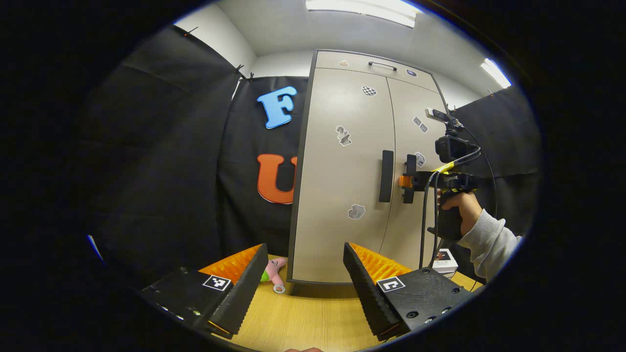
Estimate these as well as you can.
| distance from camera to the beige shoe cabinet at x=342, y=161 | 37.2 cm. |
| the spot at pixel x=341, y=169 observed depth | 37.1 cm. |
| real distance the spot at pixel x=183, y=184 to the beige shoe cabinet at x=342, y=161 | 63.6 cm. |
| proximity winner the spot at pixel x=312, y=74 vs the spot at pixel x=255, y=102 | The spot at pixel x=312, y=74. |
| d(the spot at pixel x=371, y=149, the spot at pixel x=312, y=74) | 32.0 cm. |
